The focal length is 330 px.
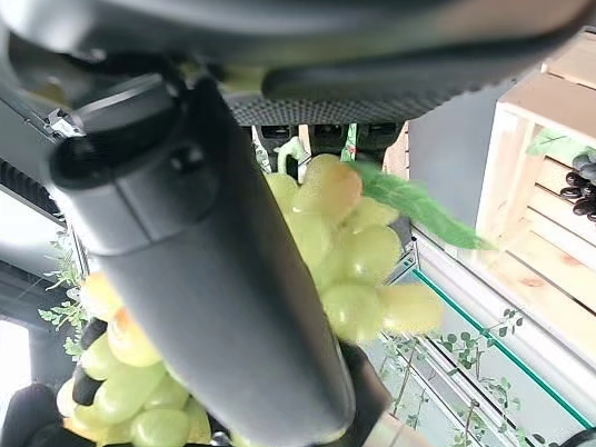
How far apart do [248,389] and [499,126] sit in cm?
43.7

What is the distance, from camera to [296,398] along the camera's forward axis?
74mm

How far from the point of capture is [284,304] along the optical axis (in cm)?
6.5

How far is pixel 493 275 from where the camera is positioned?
25.75 inches

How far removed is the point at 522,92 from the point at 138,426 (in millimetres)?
448

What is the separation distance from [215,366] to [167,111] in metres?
0.05

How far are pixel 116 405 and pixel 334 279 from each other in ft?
0.31

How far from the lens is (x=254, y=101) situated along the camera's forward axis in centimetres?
7.8

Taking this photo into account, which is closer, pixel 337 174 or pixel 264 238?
pixel 264 238

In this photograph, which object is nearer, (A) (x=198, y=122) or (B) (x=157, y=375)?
(A) (x=198, y=122)

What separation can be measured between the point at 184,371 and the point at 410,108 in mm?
78

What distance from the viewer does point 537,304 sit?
23.95 inches

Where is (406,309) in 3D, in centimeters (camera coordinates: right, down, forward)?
(4.3, 3.5, 13.5)

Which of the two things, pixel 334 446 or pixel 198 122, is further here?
pixel 334 446

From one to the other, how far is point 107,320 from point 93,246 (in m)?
0.09

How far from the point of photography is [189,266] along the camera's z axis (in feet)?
0.18

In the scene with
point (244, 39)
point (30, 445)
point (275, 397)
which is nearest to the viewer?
point (244, 39)

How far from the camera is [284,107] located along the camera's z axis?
0.08 metres

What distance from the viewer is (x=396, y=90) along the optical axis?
6.3cm

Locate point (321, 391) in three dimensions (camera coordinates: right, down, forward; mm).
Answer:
(5, 39, 78)

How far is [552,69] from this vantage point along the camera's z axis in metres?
0.37

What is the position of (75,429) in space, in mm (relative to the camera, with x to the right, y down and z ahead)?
(-90, 83, 128)

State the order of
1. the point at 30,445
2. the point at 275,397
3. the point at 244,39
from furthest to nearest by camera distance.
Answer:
the point at 30,445, the point at 275,397, the point at 244,39
